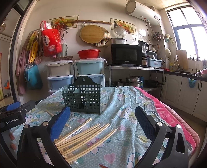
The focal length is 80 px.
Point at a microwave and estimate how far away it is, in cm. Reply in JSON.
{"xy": [126, 55], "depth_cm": 88.1}
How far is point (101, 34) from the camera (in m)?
1.102
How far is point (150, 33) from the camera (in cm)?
136.3
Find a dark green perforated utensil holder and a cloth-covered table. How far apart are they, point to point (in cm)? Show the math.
Dark green perforated utensil holder: pixel (82, 99), depth: about 33.0 cm
Cloth-covered table: pixel (129, 135), depth: about 19.3 cm
Gap in the image plane: about 18.9 cm
Depth gap = 33.0 - 19.3 = 13.7 cm
Distance = sqrt(gap in the image plane^2 + depth gap^2) = sqrt(18.9^2 + 13.7^2) = 23.3 cm
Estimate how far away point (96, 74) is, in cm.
89.9
